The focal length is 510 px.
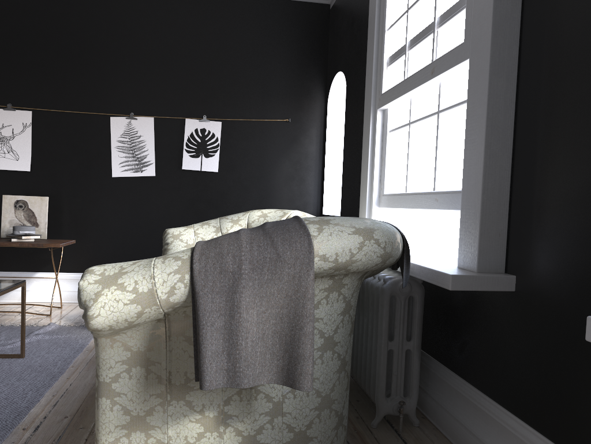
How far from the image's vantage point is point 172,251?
13.2 ft

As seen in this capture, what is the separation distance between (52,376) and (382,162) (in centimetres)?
268

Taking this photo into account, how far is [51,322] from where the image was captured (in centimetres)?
474

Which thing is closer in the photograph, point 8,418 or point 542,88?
point 542,88

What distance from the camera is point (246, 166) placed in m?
5.91

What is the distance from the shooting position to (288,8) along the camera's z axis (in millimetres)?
5884

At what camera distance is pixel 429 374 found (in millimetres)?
2949

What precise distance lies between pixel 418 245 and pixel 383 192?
582mm

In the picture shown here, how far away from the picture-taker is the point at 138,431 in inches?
72.2

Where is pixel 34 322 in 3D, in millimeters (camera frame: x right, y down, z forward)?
(-2410, 830, 4723)

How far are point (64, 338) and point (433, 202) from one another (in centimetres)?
315

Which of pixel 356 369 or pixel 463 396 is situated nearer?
pixel 463 396

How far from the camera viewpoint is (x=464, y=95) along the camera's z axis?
8.60 feet

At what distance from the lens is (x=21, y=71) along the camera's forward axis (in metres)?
5.47

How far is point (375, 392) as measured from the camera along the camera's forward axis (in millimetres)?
2742

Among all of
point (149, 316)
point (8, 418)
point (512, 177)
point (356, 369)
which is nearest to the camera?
point (149, 316)

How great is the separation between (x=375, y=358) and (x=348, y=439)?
0.45 metres

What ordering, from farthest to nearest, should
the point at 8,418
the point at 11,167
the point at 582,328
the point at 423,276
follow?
the point at 11,167, the point at 8,418, the point at 423,276, the point at 582,328

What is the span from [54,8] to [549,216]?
5517mm

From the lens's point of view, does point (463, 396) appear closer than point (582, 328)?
No

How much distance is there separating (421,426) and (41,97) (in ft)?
16.5

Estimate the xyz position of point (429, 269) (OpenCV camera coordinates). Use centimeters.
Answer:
(61, 17, 235)

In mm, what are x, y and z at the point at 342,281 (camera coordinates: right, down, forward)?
(183, 192, 1986)
